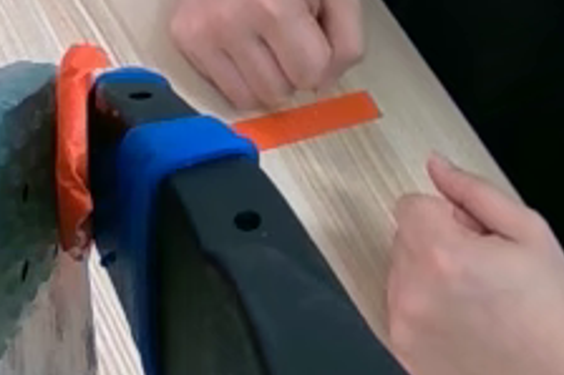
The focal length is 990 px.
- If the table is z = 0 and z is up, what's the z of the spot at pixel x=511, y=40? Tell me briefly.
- Its height is 40mm.
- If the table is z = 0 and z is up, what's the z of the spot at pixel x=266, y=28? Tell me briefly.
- It's 57mm up.
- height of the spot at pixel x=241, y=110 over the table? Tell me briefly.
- It's 0mm up.
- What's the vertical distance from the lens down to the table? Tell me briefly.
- The camera is at 374mm.
